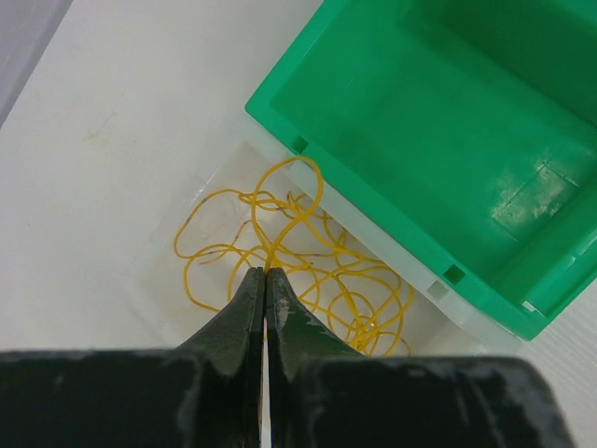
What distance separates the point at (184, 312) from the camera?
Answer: It's 9in away.
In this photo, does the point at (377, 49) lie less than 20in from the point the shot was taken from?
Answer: yes
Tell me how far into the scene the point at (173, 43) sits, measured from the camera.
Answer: Approximately 12in.
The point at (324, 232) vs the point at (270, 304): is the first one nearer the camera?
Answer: no
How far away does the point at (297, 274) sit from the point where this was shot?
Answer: Somewhere near 11in.
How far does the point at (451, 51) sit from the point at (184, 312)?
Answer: 9in or so.
